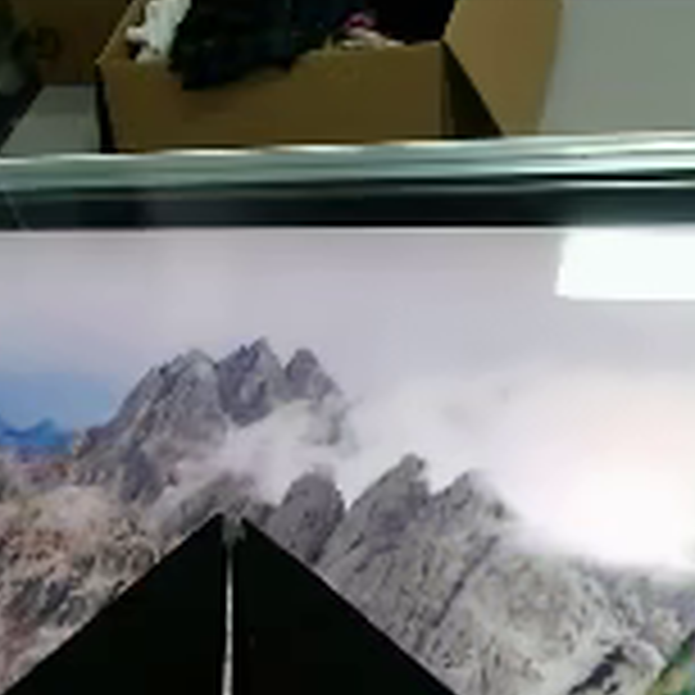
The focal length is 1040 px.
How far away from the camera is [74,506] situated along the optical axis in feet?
2.76

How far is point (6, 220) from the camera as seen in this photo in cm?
119.9

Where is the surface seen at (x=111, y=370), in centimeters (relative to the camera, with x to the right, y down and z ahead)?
(-22.2, 2.1, 96.6)

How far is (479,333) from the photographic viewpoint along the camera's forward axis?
91.4 centimetres

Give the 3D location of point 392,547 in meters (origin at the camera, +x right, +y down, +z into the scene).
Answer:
(0.033, 0.146, 0.759)

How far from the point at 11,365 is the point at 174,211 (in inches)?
10.53

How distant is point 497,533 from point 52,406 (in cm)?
43.0

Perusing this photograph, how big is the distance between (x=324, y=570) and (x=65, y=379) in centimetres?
35.4

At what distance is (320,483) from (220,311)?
25.7 cm

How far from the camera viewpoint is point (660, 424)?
80.7 centimetres

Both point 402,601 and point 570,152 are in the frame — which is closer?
point 402,601

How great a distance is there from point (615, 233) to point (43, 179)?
65.4 centimetres

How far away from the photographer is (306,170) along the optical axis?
1.13 metres

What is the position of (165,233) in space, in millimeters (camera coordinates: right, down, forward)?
(-197, -124, 1129)

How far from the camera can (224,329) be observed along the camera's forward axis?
0.98m

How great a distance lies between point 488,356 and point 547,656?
0.945ft

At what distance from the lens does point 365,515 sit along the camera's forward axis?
0.79 meters

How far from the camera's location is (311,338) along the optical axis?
3.108 feet

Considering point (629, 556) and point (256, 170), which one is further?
point (256, 170)

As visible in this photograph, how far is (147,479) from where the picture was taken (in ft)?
2.79

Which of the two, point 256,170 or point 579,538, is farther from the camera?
point 256,170
